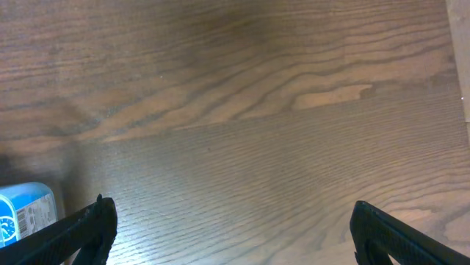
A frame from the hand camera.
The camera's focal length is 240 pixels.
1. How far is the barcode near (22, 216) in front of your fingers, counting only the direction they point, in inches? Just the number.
3.0
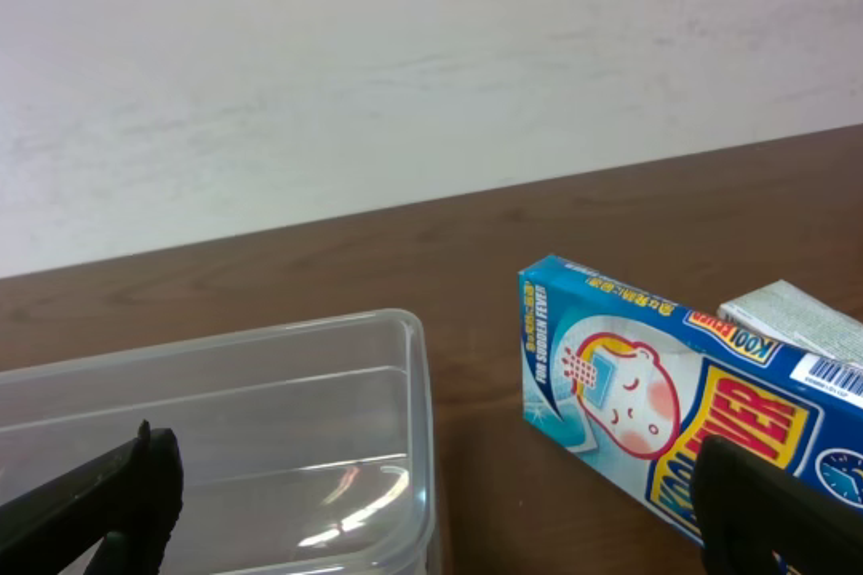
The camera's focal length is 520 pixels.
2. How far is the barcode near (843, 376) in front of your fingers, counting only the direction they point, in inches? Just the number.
2.8
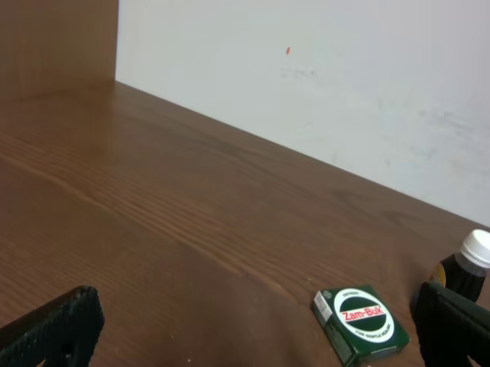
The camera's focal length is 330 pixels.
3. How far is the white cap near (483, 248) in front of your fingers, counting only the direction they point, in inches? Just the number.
6.2
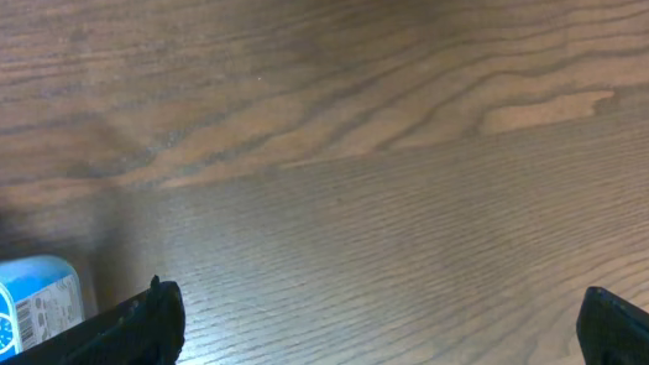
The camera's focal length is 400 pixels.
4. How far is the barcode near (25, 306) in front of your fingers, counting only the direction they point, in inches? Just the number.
3.0
